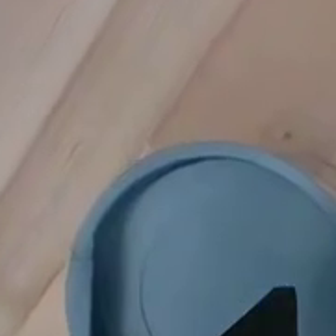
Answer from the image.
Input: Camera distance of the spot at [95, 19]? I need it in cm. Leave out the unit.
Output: 19.2
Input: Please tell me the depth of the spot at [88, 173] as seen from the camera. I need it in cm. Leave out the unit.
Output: 19.3
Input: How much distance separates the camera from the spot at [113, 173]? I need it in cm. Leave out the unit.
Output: 18.9
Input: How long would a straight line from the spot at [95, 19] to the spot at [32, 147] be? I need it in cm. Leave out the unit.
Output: 4.4
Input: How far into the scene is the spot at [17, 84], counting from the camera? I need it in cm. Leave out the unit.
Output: 20.3
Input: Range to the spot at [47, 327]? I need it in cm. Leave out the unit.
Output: 19.9
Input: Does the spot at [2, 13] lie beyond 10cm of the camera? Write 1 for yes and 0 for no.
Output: 1
